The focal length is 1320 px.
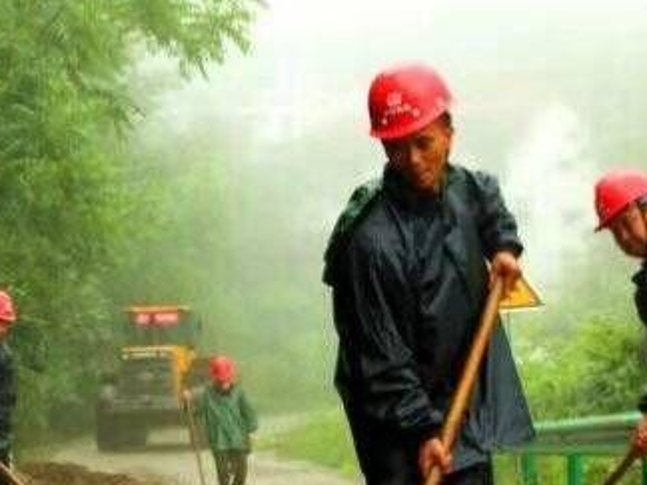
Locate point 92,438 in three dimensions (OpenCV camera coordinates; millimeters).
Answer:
(-6181, 5247, 34797)

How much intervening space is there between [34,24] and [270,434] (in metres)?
19.8

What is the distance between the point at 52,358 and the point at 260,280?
91.7ft

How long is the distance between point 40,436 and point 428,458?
27696mm

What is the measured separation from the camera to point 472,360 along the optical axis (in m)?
4.40

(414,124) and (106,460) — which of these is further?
(106,460)

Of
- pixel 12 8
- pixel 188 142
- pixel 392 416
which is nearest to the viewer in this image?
pixel 392 416

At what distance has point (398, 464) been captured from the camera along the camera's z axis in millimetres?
4438

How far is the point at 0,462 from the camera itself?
10179 millimetres

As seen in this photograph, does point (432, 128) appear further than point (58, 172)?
No

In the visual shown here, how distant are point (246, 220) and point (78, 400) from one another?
25.9 metres

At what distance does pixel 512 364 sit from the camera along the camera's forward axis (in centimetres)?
471

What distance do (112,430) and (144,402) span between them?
105 cm

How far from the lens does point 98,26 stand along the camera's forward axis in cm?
1821

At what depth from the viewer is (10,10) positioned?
58.1ft

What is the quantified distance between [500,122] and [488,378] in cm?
6345

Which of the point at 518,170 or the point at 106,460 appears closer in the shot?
the point at 106,460

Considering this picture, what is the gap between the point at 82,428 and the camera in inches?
1408

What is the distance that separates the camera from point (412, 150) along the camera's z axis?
448 cm

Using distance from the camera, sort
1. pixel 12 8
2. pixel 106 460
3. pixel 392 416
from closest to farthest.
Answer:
pixel 392 416, pixel 12 8, pixel 106 460

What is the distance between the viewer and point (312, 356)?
52.1 m

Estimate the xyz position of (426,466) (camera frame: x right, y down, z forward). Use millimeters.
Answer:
(329, 721, 4258)

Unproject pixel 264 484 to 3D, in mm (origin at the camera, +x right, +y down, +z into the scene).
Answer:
(-936, 3837, 20779)
